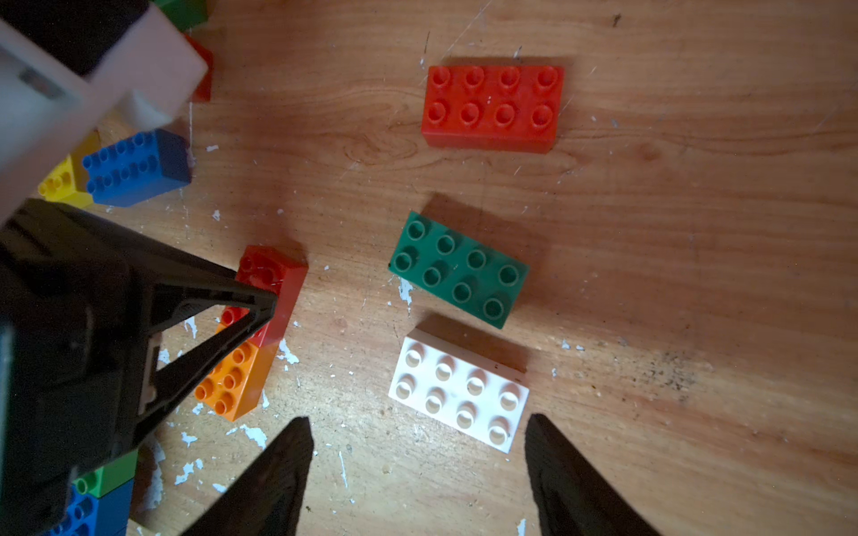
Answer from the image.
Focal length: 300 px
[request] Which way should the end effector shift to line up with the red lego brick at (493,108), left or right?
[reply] Right
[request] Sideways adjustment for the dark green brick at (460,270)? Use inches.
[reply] Right by 0.7 inches
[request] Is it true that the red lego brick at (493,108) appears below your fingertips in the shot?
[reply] No
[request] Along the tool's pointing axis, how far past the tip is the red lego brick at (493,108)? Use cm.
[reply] Roughly 9.8 centimetres
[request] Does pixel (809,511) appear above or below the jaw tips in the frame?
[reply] Below
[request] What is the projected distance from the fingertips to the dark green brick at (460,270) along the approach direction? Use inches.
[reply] Roughly 2.7 inches
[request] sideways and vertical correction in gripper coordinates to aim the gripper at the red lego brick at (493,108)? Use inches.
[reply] Right by 1.3 inches, up by 3.3 inches
